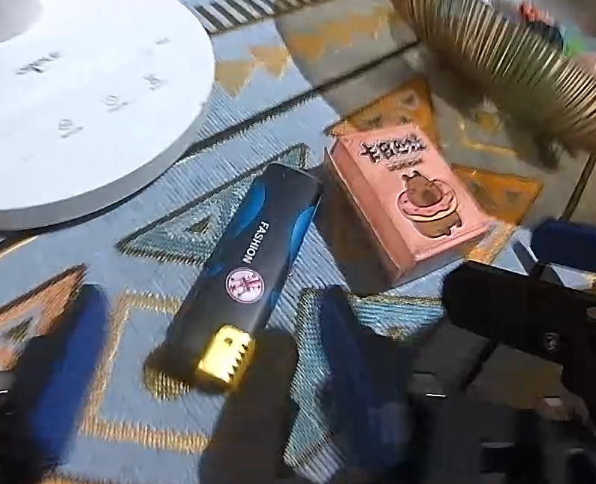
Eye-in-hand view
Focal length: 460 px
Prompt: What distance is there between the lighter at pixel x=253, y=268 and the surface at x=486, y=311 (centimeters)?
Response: About 7cm.

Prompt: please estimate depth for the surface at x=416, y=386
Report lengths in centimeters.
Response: Somewhere near 9cm.

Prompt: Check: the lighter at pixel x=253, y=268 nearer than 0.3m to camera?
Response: yes

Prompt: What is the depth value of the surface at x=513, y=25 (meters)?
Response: Approximately 0.15m.

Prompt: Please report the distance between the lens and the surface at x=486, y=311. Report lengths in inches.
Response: 5in, roughly.

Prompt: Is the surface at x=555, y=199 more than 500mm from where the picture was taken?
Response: no

